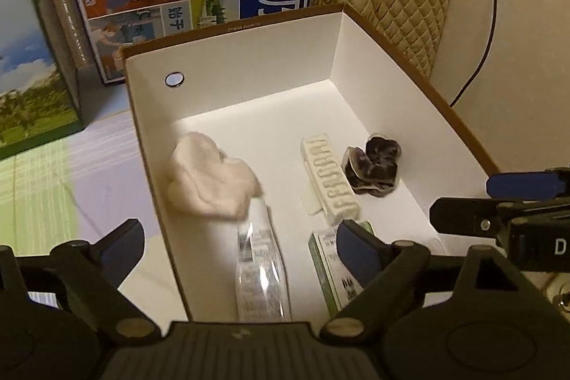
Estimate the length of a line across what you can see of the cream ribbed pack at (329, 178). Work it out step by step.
Real size ≈ 3.1 cm
Edge pixels: (312, 185), (344, 173)
Size in the image = sqrt((344 - 312)^2 + (185 - 173)^2) = 34 px
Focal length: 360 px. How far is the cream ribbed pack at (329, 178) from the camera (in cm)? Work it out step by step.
Depth = focal length * real size / size in the image = 360 * 3.1 / 34 = 32.8 cm
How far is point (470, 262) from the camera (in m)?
0.076
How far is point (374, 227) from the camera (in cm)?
32.5
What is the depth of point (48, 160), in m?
0.376
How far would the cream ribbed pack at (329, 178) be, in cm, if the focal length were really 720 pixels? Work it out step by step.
Depth = focal length * real size / size in the image = 720 * 3.1 / 34 = 65.6 cm
